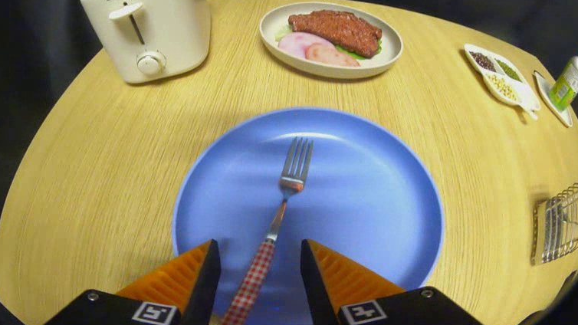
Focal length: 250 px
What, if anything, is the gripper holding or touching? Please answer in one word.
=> Nothing
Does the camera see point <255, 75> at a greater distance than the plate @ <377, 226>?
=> Yes.
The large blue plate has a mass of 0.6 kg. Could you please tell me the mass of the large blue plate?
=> The large blue plate has a mass of 0.6 kg.
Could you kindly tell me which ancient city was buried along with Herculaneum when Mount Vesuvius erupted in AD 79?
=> Pompeii
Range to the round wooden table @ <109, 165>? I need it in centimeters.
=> 22 cm.
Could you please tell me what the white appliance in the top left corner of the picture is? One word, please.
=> Toaster
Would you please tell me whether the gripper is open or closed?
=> It is open
